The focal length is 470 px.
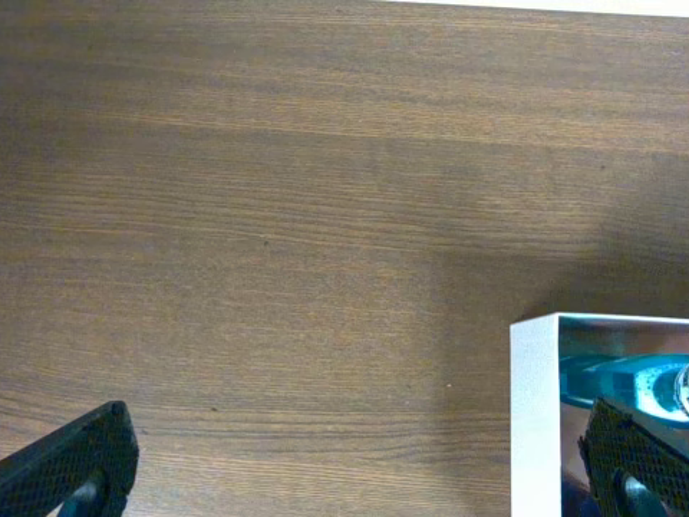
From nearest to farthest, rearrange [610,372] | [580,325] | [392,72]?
[610,372] → [580,325] → [392,72]

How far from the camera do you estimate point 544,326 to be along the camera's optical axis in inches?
12.01

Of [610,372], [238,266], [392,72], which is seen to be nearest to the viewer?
[610,372]

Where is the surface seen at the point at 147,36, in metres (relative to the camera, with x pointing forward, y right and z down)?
(0.465, -0.194, -0.218)

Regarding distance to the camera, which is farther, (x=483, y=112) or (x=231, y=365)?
(x=483, y=112)

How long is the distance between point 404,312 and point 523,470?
0.482 ft

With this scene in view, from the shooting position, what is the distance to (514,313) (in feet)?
1.259

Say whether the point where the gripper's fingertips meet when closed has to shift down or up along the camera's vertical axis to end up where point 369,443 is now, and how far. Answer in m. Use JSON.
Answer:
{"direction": "down", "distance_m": 0.111}

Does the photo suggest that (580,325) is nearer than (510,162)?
Yes

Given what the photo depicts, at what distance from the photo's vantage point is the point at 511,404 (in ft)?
1.193

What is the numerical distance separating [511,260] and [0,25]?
0.544 metres

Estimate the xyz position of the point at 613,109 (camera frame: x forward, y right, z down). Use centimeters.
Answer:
(42.5, 25.3, -14.0)

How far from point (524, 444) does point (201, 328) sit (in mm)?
268

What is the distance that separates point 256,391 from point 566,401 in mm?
239

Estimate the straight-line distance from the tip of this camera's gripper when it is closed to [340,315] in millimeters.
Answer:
295

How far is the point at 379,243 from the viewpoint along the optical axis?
0.403 meters

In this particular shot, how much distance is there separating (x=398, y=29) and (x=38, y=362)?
441 mm

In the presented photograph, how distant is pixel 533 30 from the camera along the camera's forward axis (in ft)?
1.472

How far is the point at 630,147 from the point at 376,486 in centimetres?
37.1

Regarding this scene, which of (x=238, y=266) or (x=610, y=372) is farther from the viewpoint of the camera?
(x=238, y=266)

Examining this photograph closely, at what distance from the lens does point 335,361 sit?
38.2cm

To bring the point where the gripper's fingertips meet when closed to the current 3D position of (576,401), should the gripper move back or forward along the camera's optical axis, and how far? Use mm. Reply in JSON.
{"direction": "forward", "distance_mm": 223}

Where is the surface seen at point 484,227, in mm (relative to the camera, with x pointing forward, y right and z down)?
(403, 123, -27)

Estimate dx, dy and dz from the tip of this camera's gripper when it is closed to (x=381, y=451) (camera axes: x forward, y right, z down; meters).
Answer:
(0.268, 0.026, 0.117)

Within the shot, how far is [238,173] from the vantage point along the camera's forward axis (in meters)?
0.425

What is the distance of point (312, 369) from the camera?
38.1cm

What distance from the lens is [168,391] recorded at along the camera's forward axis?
0.382 metres
